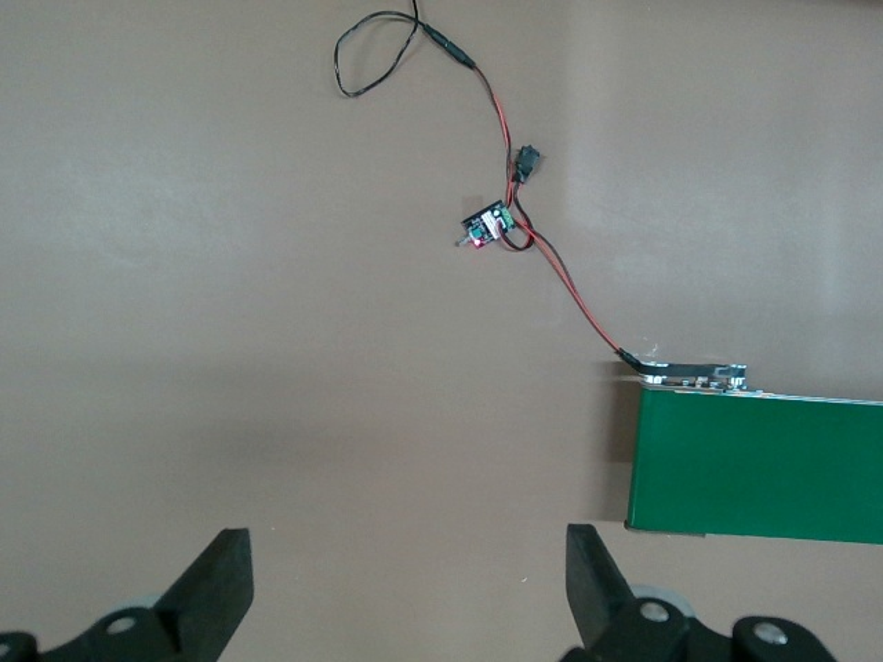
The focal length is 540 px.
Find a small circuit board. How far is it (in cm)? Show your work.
Location: (486, 226)
Endpoints: (458, 242), (510, 212)
Size in pixels = √((510 − 458)² + (242 − 212)²) = 60 px
True size ≈ 6.5 cm
Depth = focal length × true size ÷ size in pixels = 540 × 6.5 ÷ 60 = 58.5 cm
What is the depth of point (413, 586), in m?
0.637
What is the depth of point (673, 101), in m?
0.582
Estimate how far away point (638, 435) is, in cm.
55.3
